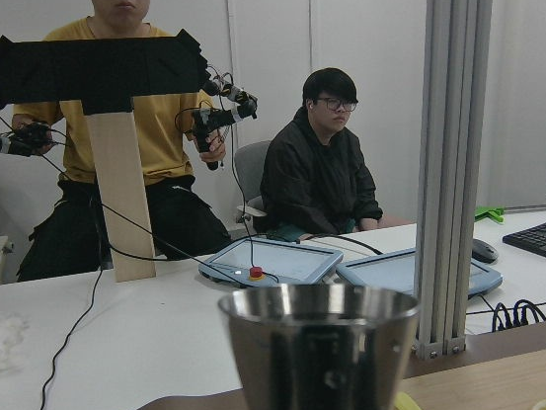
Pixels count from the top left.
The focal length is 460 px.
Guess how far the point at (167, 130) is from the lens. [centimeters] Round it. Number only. 148
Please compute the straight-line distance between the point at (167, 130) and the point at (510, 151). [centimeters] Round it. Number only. 181
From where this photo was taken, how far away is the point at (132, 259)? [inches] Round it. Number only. 43
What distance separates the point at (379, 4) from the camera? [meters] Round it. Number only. 2.46
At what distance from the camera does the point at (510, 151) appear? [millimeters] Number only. 2374
